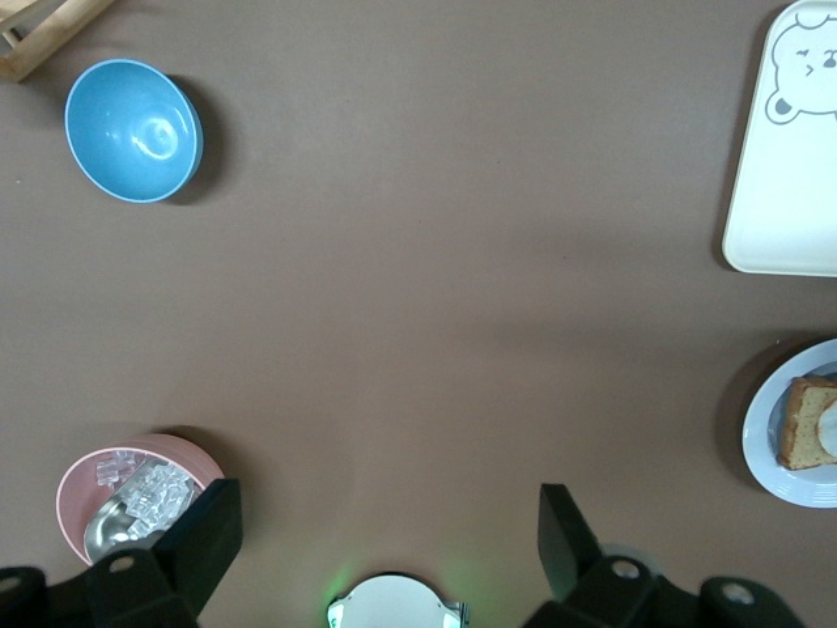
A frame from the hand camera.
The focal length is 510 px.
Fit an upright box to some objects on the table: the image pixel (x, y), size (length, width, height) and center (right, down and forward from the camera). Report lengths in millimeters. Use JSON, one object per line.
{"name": "blue bowl", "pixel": [132, 132], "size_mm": [126, 126, 52], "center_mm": [-287, -186, 528]}

